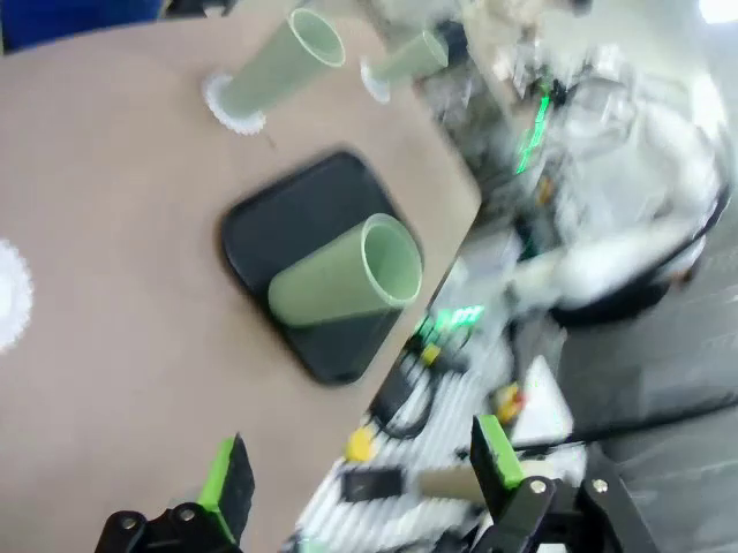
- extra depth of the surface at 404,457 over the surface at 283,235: 27.8 cm
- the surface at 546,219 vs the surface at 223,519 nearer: the surface at 223,519
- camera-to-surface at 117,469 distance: 28.9 cm
